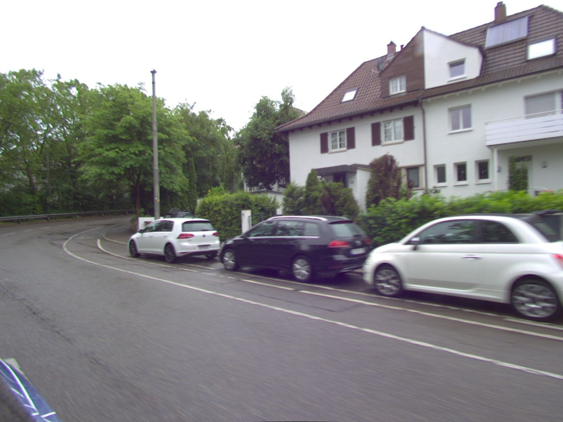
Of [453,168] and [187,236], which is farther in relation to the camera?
[453,168]

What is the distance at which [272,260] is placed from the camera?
8.40m

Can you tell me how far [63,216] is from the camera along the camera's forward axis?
45.3m

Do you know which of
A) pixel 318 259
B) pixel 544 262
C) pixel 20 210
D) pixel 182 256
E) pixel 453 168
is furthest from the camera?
pixel 20 210

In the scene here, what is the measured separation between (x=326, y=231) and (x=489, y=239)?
3211 mm

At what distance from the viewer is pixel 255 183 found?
102ft

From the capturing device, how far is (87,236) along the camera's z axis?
27.1m

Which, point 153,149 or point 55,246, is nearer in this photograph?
point 55,246

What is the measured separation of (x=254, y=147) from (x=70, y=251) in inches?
598

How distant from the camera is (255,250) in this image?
8.59m

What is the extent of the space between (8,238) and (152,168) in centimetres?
1105

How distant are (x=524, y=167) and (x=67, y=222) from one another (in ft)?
152

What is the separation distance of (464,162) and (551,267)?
561 inches

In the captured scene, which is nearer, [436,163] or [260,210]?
[436,163]

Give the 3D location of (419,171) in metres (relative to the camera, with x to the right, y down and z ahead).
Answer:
(7.51, -2.08, 18.66)

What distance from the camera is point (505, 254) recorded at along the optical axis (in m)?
5.01

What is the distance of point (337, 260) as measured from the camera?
7.32 metres

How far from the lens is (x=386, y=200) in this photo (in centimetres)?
1294

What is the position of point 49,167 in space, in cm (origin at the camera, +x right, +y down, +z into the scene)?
(-3023, -547, 4740)

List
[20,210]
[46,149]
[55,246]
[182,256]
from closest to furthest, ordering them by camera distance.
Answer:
1. [182,256]
2. [55,246]
3. [20,210]
4. [46,149]

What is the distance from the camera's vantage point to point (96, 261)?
522 inches

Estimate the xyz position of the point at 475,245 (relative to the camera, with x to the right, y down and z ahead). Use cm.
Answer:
(305, 52, 537)

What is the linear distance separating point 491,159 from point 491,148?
1033 millimetres
